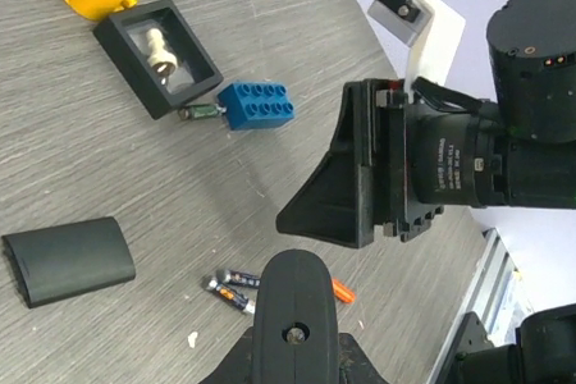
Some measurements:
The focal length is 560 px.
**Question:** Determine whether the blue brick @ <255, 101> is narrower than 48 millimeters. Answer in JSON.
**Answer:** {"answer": true}

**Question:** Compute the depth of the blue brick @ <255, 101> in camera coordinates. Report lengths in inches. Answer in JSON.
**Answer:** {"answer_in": 17.4}

